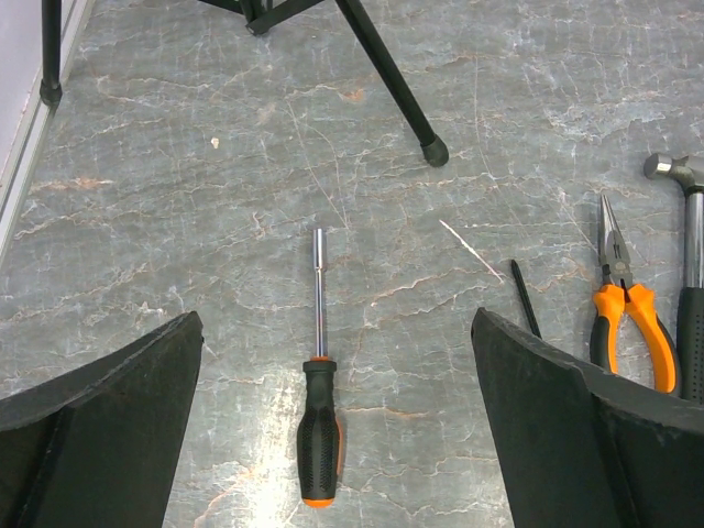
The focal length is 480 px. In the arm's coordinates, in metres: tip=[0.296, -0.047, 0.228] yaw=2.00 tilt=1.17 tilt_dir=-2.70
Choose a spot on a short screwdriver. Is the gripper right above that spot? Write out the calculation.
Short screwdriver: at (318, 428)
Where the gripper would land: (349, 373)
Offset right in the image ≈ -0.020 m
Offset up in the image ≈ -0.038 m
Image right, in the arm's axes = (cos(yaw), sin(yaw)) = (cos(2.00), sin(2.00)) = (-0.416, 0.909)
Image up, in the arm's axes = (-sin(yaw), cos(yaw)) = (-0.909, -0.416)
Move = offset right × image right + offset up × image up = -0.020 × (-0.416, 0.909) + (-0.038) × (-0.909, -0.416) = (0.043, -0.002) m
Target = tip + move = (0.296, -0.047) + (0.043, -0.002) = (0.339, -0.049) m
Distance to move = √(0.043² + (-0.002)²) = 0.043 m
Lined up (within 0.02 m)? 0.043 ≥ 0.02, so no
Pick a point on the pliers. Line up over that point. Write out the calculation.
Pliers: at (623, 297)
Where the gripper would land: (349, 373)
Offset right in the image ≈ 0.201 m
Offset up in the image ≈ 0.052 m
Image right, in the arm's axes = (cos(yaw), sin(yaw)) = (cos(2.00), sin(2.00)) = (-0.416, 0.909)
Image up, in the arm's axes = (-sin(yaw), cos(yaw)) = (-0.909, -0.416)
Move = offset right × image right + offset up × image up = 0.201 × (-0.416, 0.909) + 0.052 × (-0.909, -0.416) = (-0.131, 0.161) m
Target = tip + move = (0.296, -0.047) + (-0.131, 0.161) = (0.165, 0.114) m
Distance to move = √((-0.131)² + 0.161²) = 0.208 m
Lined up to begin with (within 0.02 m)? 0.208 ≥ 0.02, so no
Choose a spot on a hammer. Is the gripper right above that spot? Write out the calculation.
Hammer: at (697, 173)
Where the gripper would land: (349, 373)
Offset right in the image ≈ 0.272 m
Offset up in the image ≈ 0.149 m
Image right, in the arm's axes = (cos(yaw), sin(yaw)) = (cos(2.00), sin(2.00)) = (-0.416, 0.909)
Image up, in the arm's axes = (-sin(yaw), cos(yaw)) = (-0.909, -0.416)
Move = offset right × image right + offset up × image up = 0.272 × (-0.416, 0.909) + 0.149 × (-0.909, -0.416) = (-0.249, 0.185) m
Target = tip + move = (0.296, -0.047) + (-0.249, 0.185) = (0.047, 0.138) m
Distance to move = √((-0.249)² + 0.185²) = 0.310 m
Lined up (within 0.02 m)? 0.310 ≥ 0.02, so no
